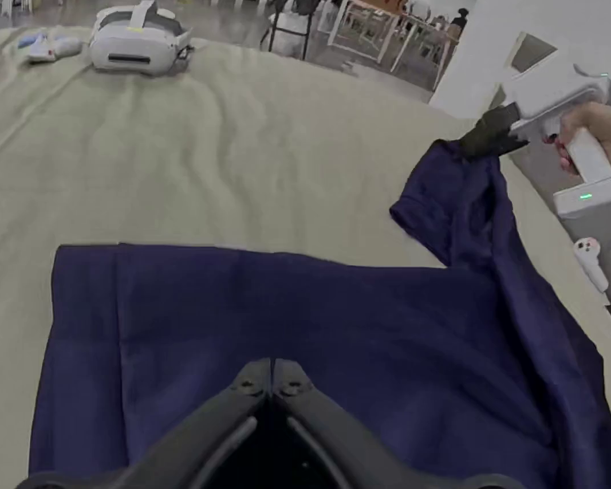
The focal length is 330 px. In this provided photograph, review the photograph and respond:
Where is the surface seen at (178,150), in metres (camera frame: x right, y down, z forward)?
(-0.145, -0.109, 0.346)

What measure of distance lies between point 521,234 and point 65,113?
74.9 cm

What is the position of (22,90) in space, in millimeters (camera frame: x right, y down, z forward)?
(-431, -235, 332)

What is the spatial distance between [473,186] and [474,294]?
16.0 cm

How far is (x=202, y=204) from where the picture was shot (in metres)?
0.30

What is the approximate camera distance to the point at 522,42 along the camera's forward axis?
2.538 feet

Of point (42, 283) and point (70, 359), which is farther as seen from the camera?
point (42, 283)

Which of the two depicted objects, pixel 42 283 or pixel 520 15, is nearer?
pixel 42 283

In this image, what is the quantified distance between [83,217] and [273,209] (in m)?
0.18

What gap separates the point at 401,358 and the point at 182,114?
1.305ft

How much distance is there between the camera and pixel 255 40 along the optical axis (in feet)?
9.27

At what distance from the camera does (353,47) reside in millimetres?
3888

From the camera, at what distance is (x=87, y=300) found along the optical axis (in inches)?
7.41

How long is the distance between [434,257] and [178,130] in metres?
0.35

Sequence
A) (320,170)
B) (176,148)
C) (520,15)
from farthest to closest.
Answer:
(520,15) > (320,170) > (176,148)

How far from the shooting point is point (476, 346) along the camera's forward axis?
0.27 metres

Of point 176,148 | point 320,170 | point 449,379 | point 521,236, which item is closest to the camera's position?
point 449,379

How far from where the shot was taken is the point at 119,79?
428 millimetres

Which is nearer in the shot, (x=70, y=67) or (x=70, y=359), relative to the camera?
(x=70, y=359)

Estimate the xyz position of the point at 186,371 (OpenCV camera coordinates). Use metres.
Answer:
(-0.072, 0.080, 0.184)

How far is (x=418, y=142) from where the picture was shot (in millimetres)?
623

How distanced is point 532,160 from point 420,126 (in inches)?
15.18

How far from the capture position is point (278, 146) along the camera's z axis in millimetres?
421
